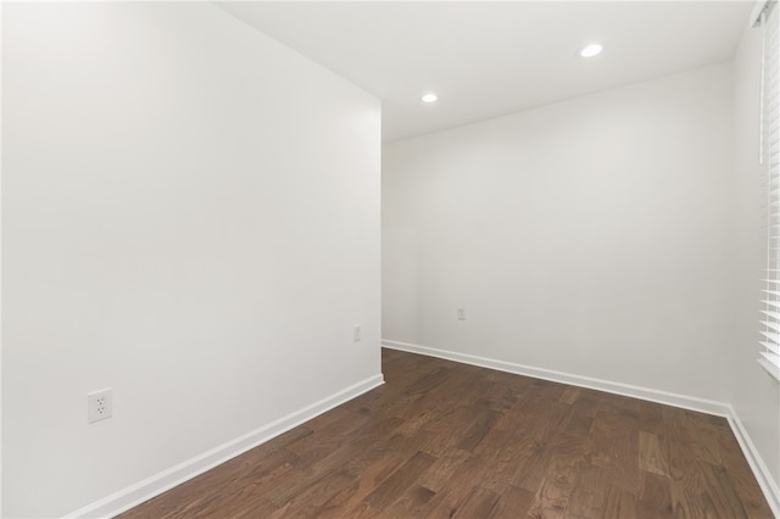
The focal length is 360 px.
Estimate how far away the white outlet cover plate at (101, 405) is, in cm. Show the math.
Opposite edges: (99, 390), (99, 421)
True span ≈ 12.9 cm
Apparent span = 421 - 390 = 31 px
Depth = focal length × true span / apparent span = 360 × 12.9 / 31 = 149.8 cm
